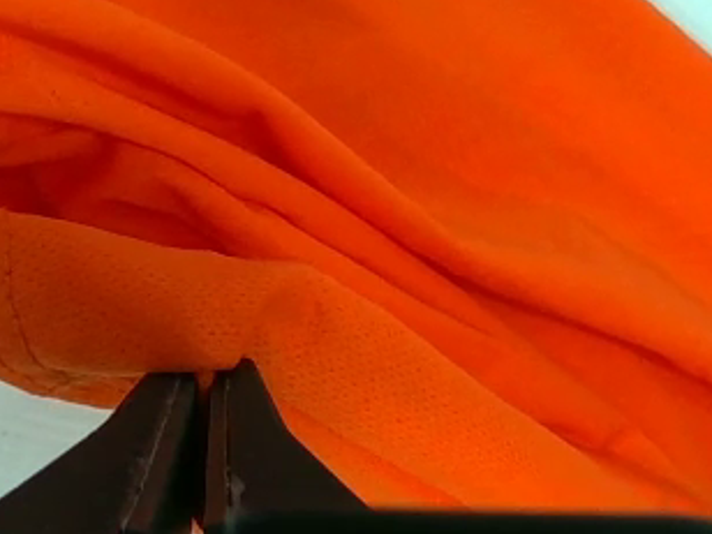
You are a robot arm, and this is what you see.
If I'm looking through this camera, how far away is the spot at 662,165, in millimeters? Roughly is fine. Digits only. 277
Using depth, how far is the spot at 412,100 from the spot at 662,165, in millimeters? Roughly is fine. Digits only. 85
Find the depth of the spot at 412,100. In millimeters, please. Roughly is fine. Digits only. 238
